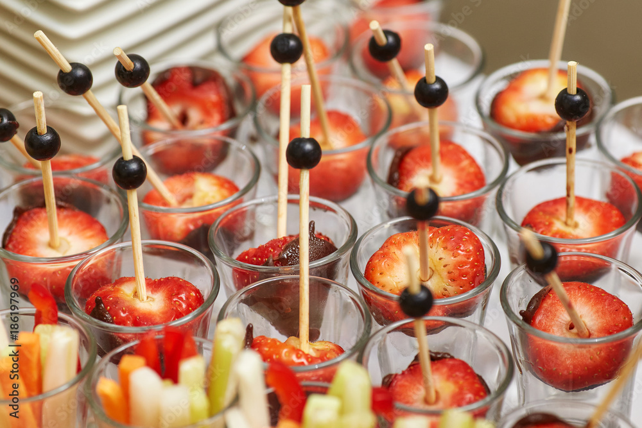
[request] Give your best guess for how wide the wooden skewer located at 304,233 is. Reply in plain English.
[reply] 0.3 centimeters, roughly.
[request] How long is the glass rim located at 332,283, as best you can tell? Reply in plain English.
[reply] It's about 4.7 centimeters long.
[request] What's the z-distance of the sliced strawberry located at 155,305 from the camera? Reply in plain English.
[reply] Approximately 40.3 centimeters.
